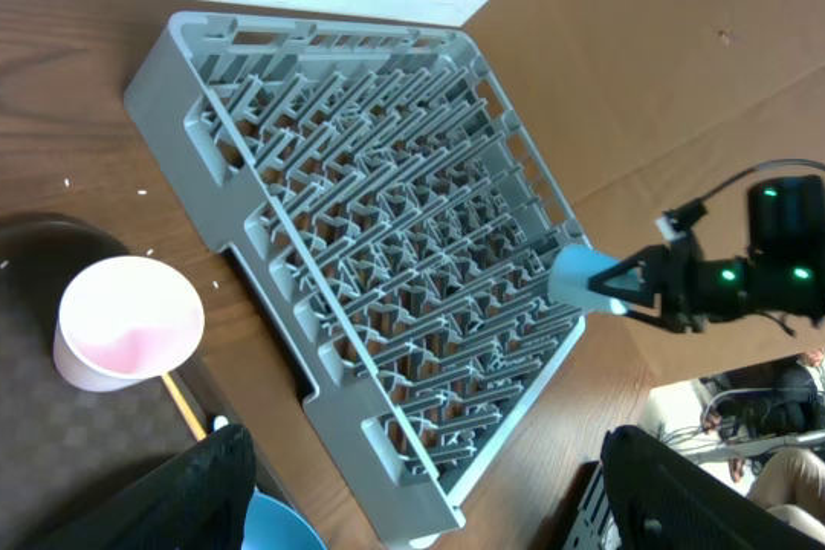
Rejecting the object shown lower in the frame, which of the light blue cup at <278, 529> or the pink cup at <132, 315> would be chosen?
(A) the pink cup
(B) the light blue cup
A
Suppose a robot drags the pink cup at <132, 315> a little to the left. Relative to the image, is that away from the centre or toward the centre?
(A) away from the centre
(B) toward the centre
A
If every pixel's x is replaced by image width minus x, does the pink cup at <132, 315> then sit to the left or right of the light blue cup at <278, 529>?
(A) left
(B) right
B
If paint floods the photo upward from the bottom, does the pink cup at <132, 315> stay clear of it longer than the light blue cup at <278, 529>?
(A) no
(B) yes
B
